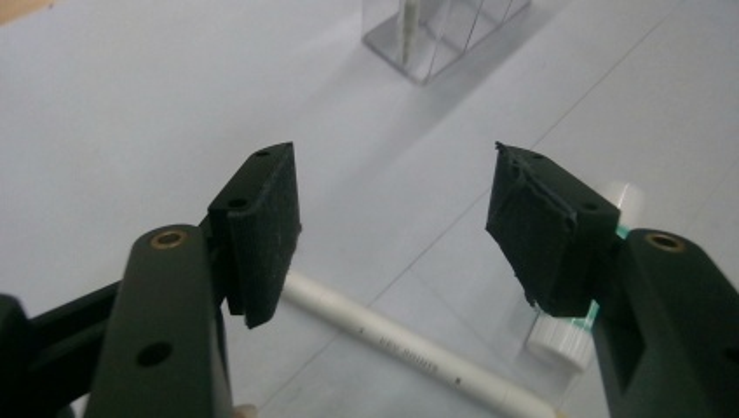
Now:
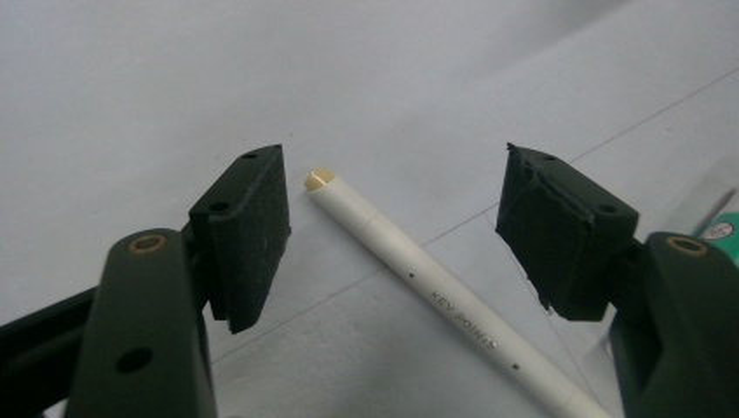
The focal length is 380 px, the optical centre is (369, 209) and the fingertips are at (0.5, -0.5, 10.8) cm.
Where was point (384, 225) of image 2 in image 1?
[332, 298]
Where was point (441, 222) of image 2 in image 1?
[379, 283]
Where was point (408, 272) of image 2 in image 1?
[359, 329]
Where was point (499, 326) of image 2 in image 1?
[439, 352]
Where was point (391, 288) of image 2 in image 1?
[350, 345]
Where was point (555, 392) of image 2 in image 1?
[493, 393]
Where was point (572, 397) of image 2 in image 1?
[508, 394]
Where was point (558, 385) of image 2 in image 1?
[495, 387]
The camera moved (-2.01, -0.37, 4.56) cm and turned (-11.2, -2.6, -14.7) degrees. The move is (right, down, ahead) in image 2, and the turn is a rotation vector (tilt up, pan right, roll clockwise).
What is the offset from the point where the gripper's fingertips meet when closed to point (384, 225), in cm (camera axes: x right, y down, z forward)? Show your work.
Match in image 1: (332, 298)
Lens distortion: small
With the camera's turn undone = (332, 298) rotated by (11.2, 2.6, 14.7) degrees = (338, 213)
Disparity in x = 338 − 384 = -46 px
Pixels from centre = 338 − 369 = -31 px
Depth = (focal length × move right − pixels from centre × move ahead) / disparity = (380 × (-2.01) − (-31) × 4.56) / (-46) = (-763.8 − (-141.36)) / (-46) = -622.44 / (-46) = 13.5 cm
Right of the camera = (x − centre x) × depth / focal length = (384 − 369) × 13.5 / 380 = 0.5 cm
Down from the camera = (y − centre y) × depth / focal length = (225 − 209) × 13.5 / 380 = 0.6 cm
Offset = (right, down, depth) − fingertips = (0.5, 0.6, 13.5) − (0.5, -0.5, 10.8) = (0.0, 1.1, 2.7) cm
Between the fingers? no
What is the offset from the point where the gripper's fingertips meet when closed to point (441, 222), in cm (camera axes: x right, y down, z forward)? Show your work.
Match in image 1: (379, 283)
Lens distortion: small
With the camera's turn undone = (379, 283) rotated by (11.2, 2.6, 14.7) degrees = (386, 211)
Disparity in x = 386 − 441 = -55 px
Pixels from centre = 386 − 369 = 17 px
Depth = (focal length × move right − pixels from centre × move ahead) / disparity = (380 × (-2.01) − 17 × 4.56) / (-55) = (-763.8 − 77.52) / (-55) = -841.32 / (-55) = 15.3 cm
Right of the camera = (x − centre x) × depth / focal length = (441 − 369) × 15.3 / 380 = 2.9 cm
Down from the camera = (y − centre y) × depth / focal length = (222 − 209) × 15.3 / 380 = 0.5 cm
Offset = (right, down, depth) − fingertips = (2.9, 0.5, 15.3) − (0.5, -0.5, 10.8) = (2.4, 1.0, 4.5) cm
Between the fingers? no
